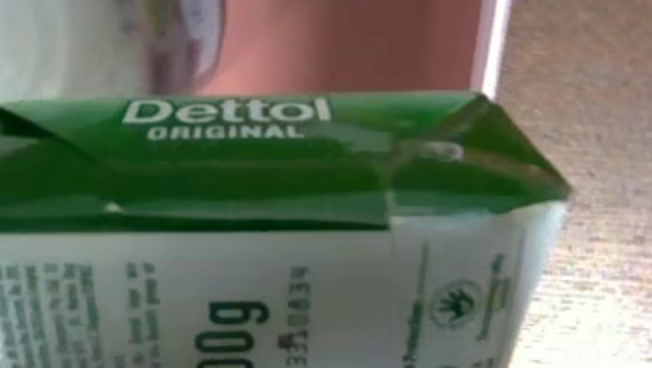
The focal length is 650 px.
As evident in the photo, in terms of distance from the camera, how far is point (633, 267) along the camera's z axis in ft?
0.81

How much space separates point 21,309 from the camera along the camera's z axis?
54 mm

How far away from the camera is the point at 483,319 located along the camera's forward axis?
0.197 feet

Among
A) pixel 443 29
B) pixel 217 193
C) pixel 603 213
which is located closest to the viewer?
pixel 217 193

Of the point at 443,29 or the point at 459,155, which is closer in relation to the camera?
the point at 459,155

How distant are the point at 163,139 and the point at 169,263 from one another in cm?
1.2

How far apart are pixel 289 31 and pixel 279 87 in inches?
0.76

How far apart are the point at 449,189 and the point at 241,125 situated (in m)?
0.02

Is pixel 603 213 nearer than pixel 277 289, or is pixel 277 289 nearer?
pixel 277 289

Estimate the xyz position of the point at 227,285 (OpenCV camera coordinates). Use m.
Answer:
(-0.009, 0.009, 0.056)

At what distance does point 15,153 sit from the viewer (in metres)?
0.06

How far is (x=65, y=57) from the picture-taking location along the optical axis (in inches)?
3.95

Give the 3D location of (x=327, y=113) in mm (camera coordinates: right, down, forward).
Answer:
(0, -7, 66)

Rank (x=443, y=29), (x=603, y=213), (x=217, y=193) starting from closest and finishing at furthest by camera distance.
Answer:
(x=217, y=193), (x=443, y=29), (x=603, y=213)

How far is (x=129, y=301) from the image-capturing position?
5.5 cm

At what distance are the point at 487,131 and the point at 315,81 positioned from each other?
164 mm

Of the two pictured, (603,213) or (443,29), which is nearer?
(443,29)

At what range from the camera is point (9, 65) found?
0.09 metres

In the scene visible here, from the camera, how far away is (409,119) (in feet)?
0.21

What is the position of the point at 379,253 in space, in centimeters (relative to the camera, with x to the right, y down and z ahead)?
(0.4, 0.6, 5.6)

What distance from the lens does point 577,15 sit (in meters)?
0.22

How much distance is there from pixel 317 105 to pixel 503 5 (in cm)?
7.4
